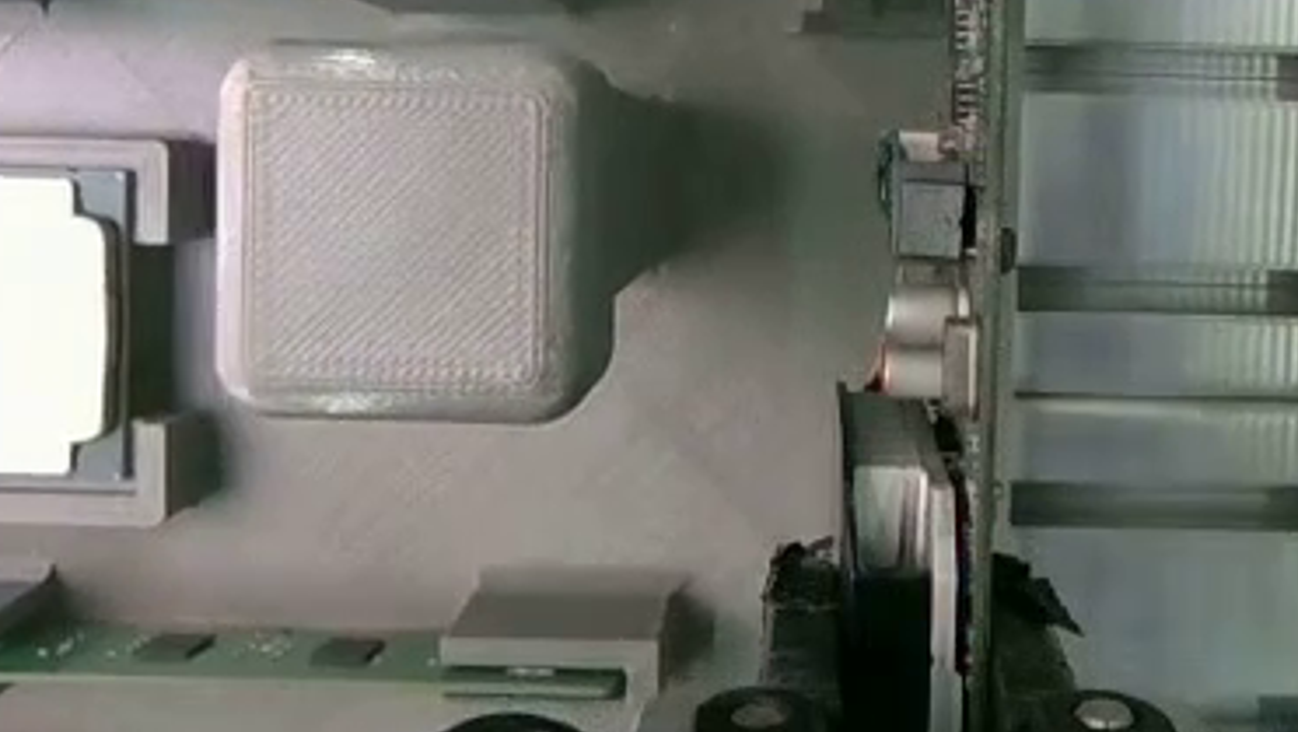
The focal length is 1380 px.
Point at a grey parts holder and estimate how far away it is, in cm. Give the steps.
Position in the image: (428, 243)
Opposite edges: (432, 47), (432, 418)
Size in the image = 418 - 47 = 371 px
True size ≈ 2.8 cm
Distance = focal length · true size / size in the image = 1380 · 2.8 / 371 = 10.4 cm
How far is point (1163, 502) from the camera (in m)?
0.252
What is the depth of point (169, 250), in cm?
23.7
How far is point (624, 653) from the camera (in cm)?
22.1
